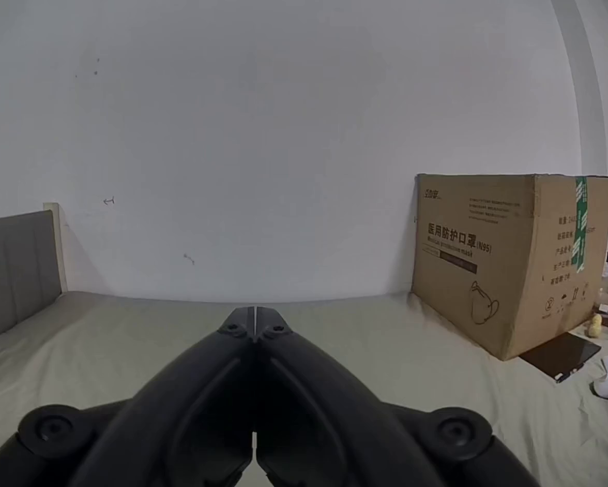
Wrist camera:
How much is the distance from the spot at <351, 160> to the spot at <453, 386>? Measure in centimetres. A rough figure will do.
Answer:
85
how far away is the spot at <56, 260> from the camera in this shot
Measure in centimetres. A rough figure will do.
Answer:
92
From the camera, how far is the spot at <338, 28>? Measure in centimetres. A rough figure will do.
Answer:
98
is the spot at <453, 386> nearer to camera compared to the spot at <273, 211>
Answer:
Yes.
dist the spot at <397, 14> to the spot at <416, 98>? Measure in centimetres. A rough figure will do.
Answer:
40
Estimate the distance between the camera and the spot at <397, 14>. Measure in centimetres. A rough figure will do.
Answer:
100
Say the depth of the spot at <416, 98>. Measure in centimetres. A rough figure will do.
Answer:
109
